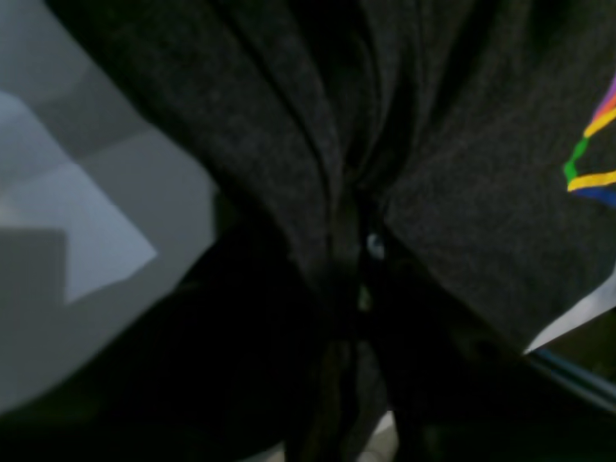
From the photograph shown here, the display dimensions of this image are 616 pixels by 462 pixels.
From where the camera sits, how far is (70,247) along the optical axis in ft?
0.312

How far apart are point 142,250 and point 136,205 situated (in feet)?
0.047

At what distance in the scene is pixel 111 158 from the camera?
0.091 m

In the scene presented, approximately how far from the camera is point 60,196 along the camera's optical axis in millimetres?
91

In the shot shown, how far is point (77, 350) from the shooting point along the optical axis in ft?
0.336

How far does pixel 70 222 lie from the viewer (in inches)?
3.69

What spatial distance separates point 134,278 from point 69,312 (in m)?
0.019

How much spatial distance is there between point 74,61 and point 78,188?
0.101 feet

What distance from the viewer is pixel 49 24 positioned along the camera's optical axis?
0.082 m

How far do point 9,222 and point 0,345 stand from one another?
0.035 meters

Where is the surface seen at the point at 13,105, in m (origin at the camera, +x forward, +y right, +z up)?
(0.083, -0.070, 0.030)

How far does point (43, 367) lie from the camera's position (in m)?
0.100

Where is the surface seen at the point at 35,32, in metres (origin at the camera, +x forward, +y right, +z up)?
(0.081, -0.063, 0.046)

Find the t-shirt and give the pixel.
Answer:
[471,193]

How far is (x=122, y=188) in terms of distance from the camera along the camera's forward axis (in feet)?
0.308
